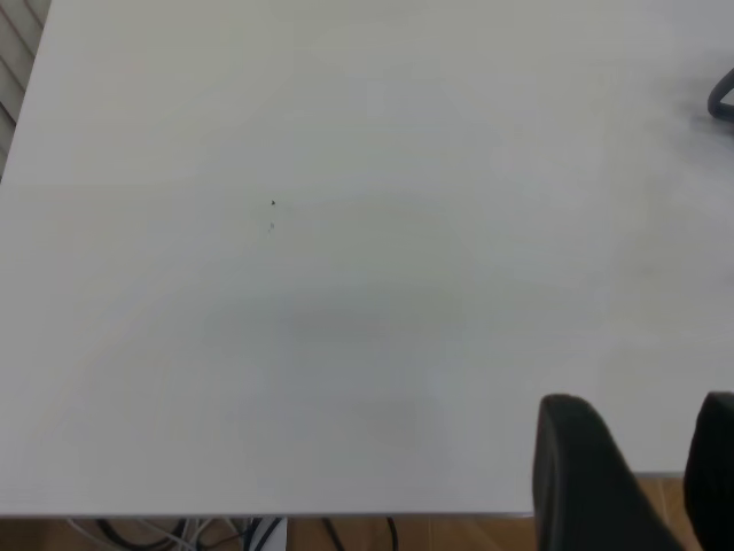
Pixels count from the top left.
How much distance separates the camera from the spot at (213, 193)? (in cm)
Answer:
around 55 cm
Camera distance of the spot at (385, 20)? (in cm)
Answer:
around 63 cm
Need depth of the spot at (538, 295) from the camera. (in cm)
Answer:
around 51 cm
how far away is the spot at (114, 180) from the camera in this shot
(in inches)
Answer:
around 22 in
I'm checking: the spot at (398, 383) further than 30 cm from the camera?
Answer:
yes
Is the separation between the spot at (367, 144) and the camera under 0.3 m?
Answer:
no
